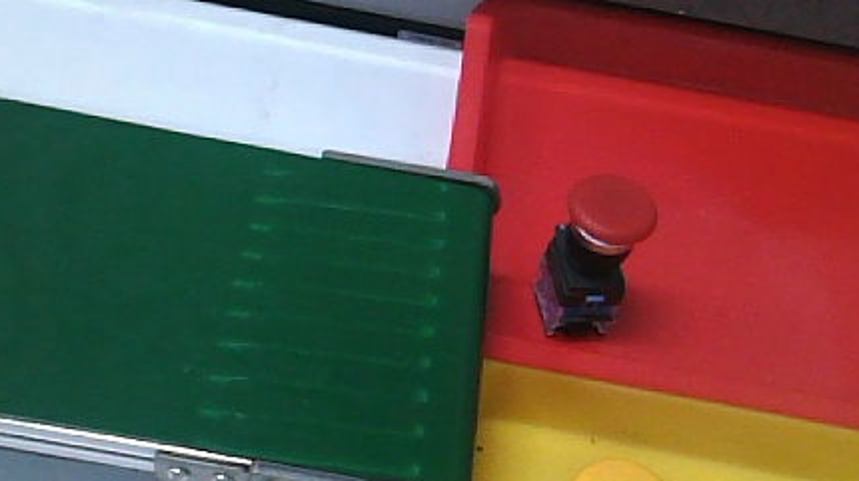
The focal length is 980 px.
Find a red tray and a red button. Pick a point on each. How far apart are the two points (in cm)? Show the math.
Red tray: at (814, 278), depth ≈ 50.2 cm
Red button: at (614, 210), depth ≈ 41.1 cm
Offset in the image plane ≈ 12.7 cm
Depth offset = 50.2 − 41.1 = 9.1 cm
Distance = √(offset in the image plane² + depth offset²) = √(12.7² + 9.1²) = 15.6 cm
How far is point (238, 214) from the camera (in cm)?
40.1
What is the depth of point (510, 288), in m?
0.477
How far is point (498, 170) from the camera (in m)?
0.524
